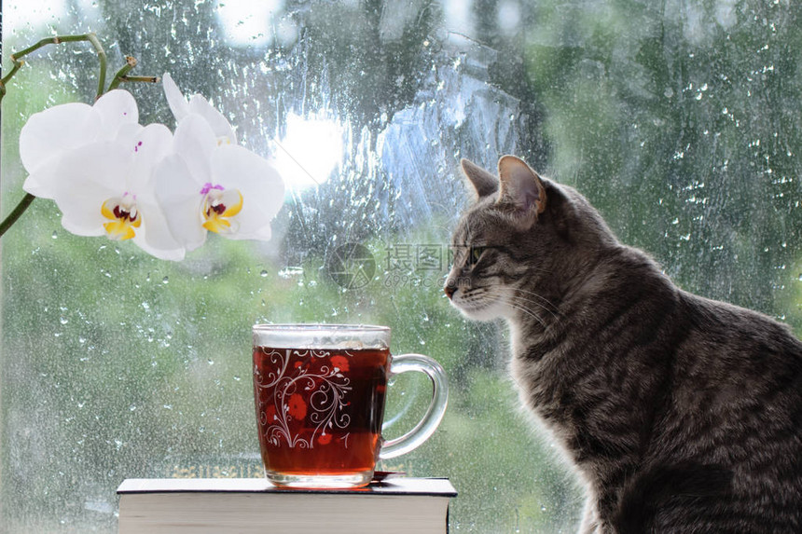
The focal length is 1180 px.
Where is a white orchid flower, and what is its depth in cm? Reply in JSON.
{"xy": [117, 190], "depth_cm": 65.1}
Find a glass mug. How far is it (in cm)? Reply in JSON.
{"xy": [332, 403], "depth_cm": 80.2}
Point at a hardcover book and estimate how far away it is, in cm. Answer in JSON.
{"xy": [283, 508], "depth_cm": 79.8}
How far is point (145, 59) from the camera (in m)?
0.978
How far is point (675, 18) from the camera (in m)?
0.995
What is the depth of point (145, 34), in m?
0.979
